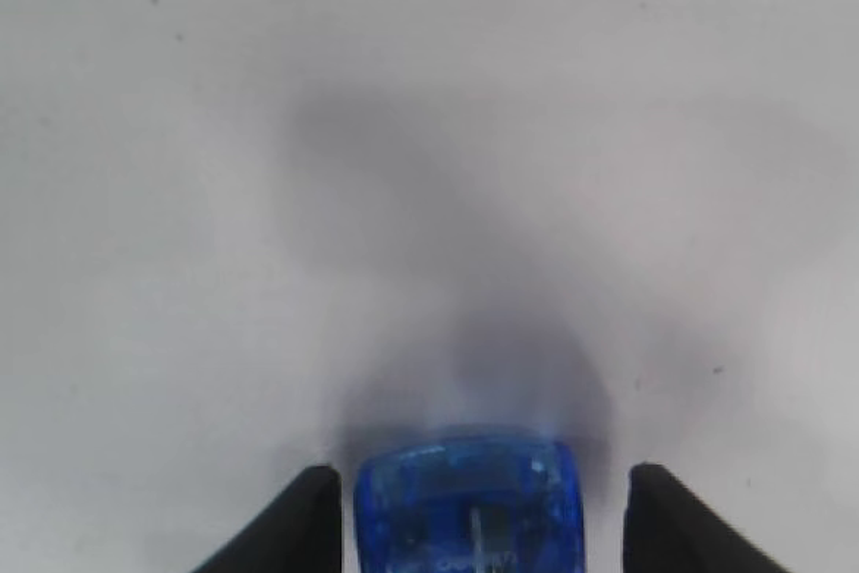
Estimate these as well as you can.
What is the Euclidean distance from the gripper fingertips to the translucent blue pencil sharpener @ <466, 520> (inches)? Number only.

0.5

